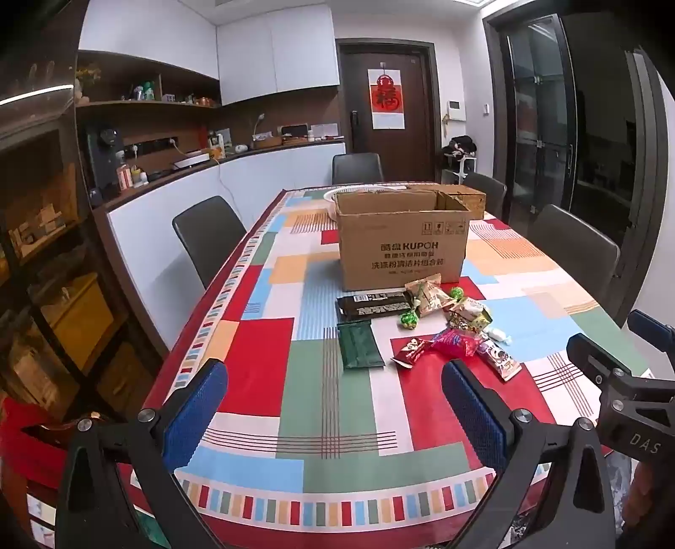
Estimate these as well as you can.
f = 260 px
Is the statement that the cardboard box near (397,237) outsizes the green packet near (359,349) in real life untrue?
Answer: no
When carrying the green packet near (359,349) past obstacles, does the arm need more clearance than with the cardboard box near (397,237)?
Answer: no
